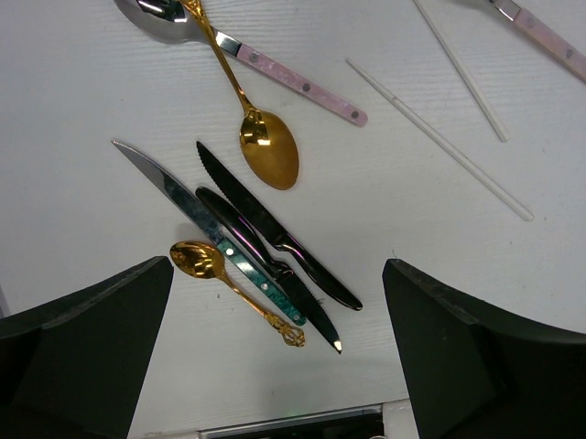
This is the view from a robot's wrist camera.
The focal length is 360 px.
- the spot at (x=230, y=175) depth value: 30.3 cm
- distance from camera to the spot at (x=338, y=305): 35.3 cm
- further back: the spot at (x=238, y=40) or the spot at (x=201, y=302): The spot at (x=201, y=302)
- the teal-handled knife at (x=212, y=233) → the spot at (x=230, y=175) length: 5.4 cm
